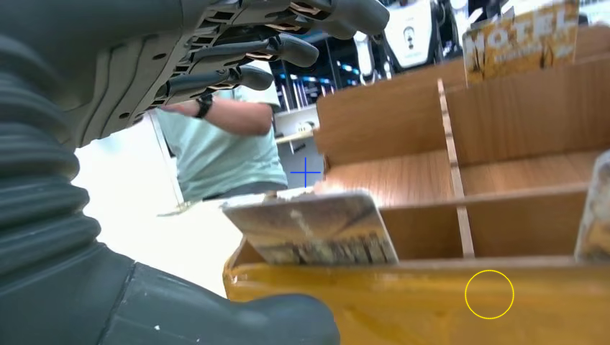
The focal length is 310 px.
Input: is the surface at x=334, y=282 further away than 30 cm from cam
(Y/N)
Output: N
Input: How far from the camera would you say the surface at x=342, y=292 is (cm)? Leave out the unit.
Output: 10.8
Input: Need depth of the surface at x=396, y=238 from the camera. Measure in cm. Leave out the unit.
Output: 13.4
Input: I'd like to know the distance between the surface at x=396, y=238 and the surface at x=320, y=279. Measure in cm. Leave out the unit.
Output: 4.1
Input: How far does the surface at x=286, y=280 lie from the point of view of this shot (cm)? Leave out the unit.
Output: 12.0
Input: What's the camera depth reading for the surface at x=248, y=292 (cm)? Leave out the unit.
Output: 12.7
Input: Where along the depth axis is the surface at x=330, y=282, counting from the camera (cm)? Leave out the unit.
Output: 11.1
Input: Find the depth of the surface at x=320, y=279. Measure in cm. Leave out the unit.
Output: 11.3
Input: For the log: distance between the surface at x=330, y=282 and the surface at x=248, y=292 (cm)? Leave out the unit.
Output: 3.7
